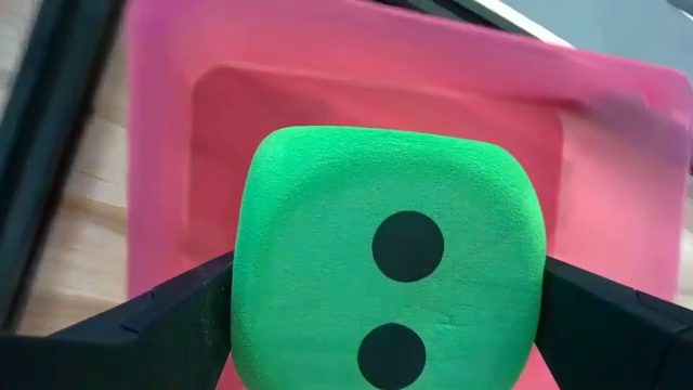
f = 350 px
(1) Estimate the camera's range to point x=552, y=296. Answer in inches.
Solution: That's 3.4 inches.
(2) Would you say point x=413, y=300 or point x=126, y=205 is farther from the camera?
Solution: Probably point x=126, y=205.
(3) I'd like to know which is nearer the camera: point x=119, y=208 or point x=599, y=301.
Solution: Looks like point x=599, y=301.
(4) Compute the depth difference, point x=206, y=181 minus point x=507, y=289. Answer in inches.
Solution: About 3.5 inches.
